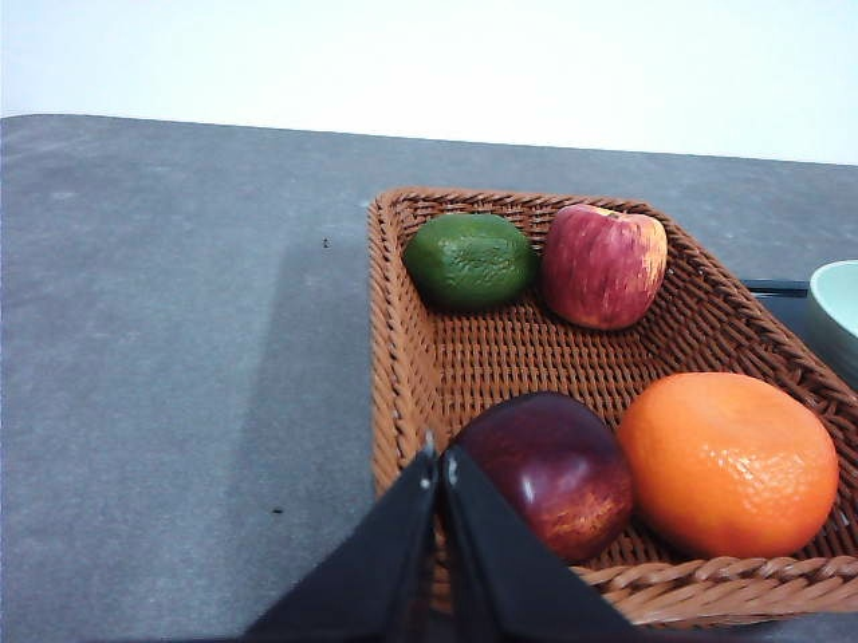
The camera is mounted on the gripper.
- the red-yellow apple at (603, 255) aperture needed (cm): 6.6
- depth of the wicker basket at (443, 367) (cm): 32.8
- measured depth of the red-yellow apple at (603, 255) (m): 0.331
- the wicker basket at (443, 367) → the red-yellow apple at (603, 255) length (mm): 107
